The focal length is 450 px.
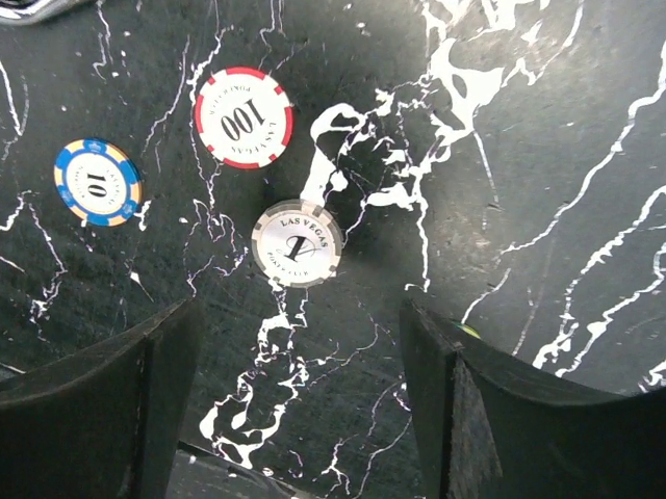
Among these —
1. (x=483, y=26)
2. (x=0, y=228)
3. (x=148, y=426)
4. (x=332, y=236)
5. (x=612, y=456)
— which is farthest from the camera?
(x=0, y=228)

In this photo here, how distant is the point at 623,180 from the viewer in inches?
7.04

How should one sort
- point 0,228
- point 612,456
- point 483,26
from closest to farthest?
point 612,456 < point 483,26 < point 0,228

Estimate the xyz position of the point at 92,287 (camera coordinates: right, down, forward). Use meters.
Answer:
(-0.123, 0.019, 0.226)

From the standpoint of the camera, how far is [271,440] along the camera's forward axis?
0.845 feet

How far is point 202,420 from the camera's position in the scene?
0.256m

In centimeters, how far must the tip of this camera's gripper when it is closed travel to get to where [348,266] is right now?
6.1

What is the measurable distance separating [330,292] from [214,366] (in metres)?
0.079

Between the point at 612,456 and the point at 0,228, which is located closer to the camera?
the point at 612,456

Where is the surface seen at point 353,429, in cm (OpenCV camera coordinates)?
(1.1, 9.9, 24.7)

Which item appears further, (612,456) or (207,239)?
(207,239)

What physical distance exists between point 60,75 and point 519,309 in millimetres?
222

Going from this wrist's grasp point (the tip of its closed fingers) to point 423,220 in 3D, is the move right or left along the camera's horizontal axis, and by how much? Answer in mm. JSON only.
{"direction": "right", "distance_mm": 50}

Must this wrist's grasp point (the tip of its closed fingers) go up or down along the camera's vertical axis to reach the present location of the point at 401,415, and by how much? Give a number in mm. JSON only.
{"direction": "down", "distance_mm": 69}

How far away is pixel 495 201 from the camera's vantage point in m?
0.187

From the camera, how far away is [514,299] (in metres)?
0.205

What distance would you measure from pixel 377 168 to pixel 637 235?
0.363ft

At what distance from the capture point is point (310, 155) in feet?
0.614

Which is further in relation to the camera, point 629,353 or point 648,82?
point 629,353

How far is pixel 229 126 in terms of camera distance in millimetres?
182

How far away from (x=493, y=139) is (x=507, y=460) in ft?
0.459

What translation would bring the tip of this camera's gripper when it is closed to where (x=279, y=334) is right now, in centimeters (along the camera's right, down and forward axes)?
(-1.6, 2.3, 7.7)

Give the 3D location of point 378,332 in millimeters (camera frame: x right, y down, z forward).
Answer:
(22, 40, 219)

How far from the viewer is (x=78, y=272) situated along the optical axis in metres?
0.223

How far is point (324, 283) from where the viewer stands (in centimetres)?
21.1

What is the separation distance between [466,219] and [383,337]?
0.070m

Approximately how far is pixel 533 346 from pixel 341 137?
0.132m
